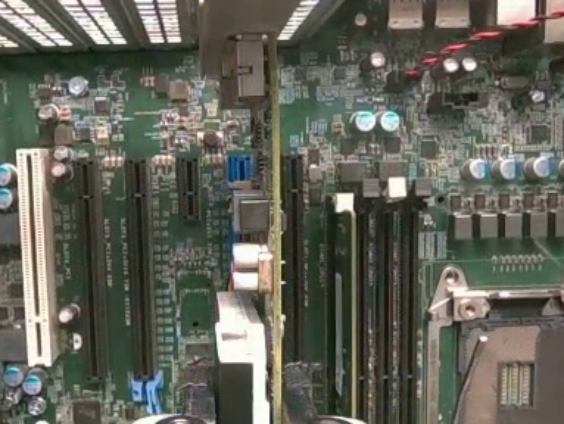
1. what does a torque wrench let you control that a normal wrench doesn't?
How tightly the fastener is turned
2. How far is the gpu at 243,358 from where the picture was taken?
5.0 in
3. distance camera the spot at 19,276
9.0 in
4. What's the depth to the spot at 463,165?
9.7 in
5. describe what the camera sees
A top-down view of a green motherboard with expansion slots, memory slots and a CPU socket, with an expansion card seen edge-on down the middle.
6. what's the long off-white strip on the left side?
It's an expansion slot, likely PCI.
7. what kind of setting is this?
Inside an open computer case
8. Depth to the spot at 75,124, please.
8.9 in
